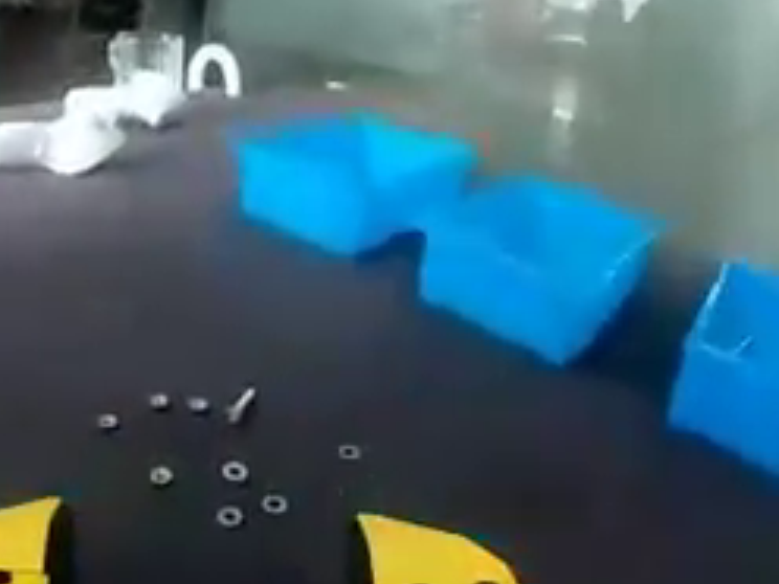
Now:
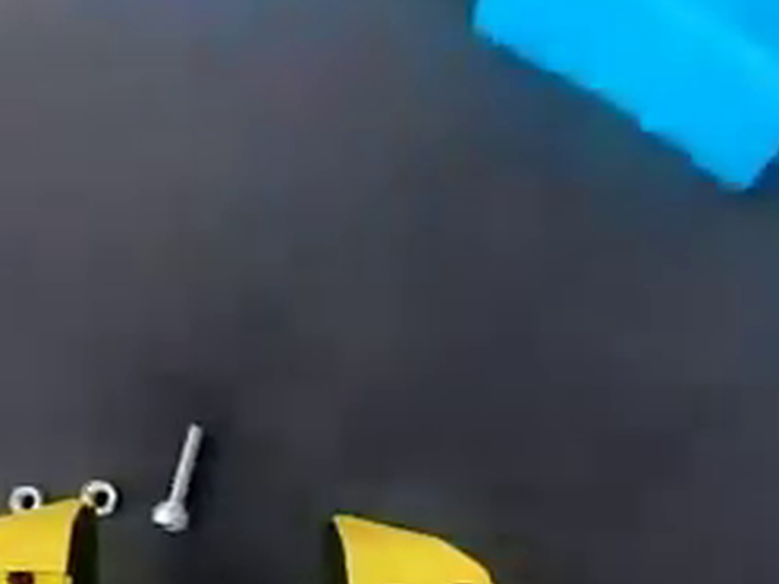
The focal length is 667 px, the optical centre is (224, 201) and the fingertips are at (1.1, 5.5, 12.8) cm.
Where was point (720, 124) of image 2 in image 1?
[551, 327]
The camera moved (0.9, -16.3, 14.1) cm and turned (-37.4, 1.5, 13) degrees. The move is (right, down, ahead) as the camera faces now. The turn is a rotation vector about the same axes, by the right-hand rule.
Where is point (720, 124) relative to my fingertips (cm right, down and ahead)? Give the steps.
Match in image 1: (551, 327)
Lens distortion: too large to triangulate
Depth by eye ≈ 15.7 cm
Right of the camera ≈ 14.7 cm
Down from the camera ≈ -2.3 cm
Offset = (right, down, depth) - fingertips = (14.7, -2.3, 15.7) - (1.1, 5.5, 12.8) = (13.6, -7.8, 2.9) cm
Between the fingers? no
